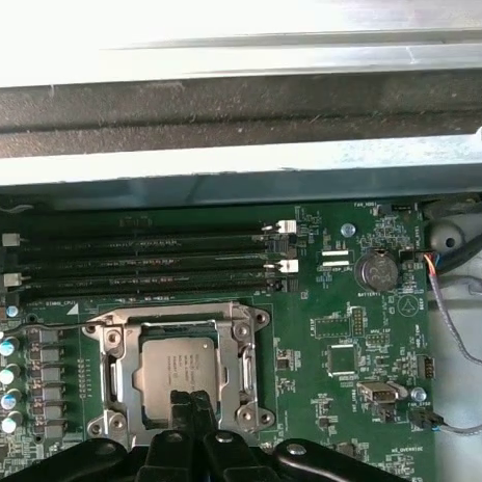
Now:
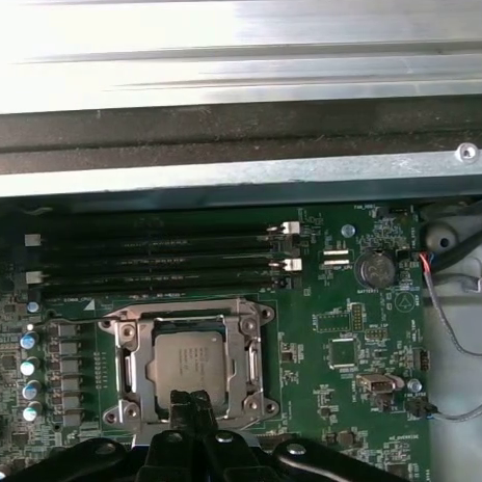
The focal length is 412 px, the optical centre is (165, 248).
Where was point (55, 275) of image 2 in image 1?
[36, 277]
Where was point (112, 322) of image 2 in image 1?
[97, 327]
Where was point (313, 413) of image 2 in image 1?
[310, 424]
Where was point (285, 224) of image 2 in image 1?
[280, 223]
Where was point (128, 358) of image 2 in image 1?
[113, 366]
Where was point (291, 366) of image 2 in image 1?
[287, 373]
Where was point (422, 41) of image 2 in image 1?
[426, 29]
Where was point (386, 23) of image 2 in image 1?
[389, 10]
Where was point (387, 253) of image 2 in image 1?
[390, 254]
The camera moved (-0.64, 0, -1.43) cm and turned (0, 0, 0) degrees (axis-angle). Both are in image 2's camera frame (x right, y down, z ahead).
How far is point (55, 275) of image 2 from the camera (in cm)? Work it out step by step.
In image 1: (36, 277)
Lens distortion: small
Corrected for the turn = (36, 277) rotated by (0, 0, 0) degrees = (36, 277)
Parallax in x = 36 − 55 = -19 px
Pixels from centre = 36 − 165 = -129 px
Depth = (focal length × move right − pixels from centre × move ahead) ÷ parallax = (412 × (-0.64) − (-129) × (-1.43)) ÷ (-19) = (-263.68 − 184.47) ÷ (-19) = -448.15 ÷ (-19) = 23.6 cm
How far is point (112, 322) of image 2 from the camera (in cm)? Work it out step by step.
In image 1: (97, 327)
Lens distortion: small
Corrected for the turn = (97, 327) rotated by (0, 0, 0) degrees = (97, 327)
Parallax in x = 97 − 112 = -15 px
Pixels from centre = 97 − 165 = -68 px
Depth = (focal length × move right − pixels from centre × move ahead) ÷ parallax = (412 × (-0.64) − (-68) × (-1.43)) ÷ (-15) = (-263.68 − 97.24) ÷ (-15) = -360.92 ÷ (-15) = 24.1 cm
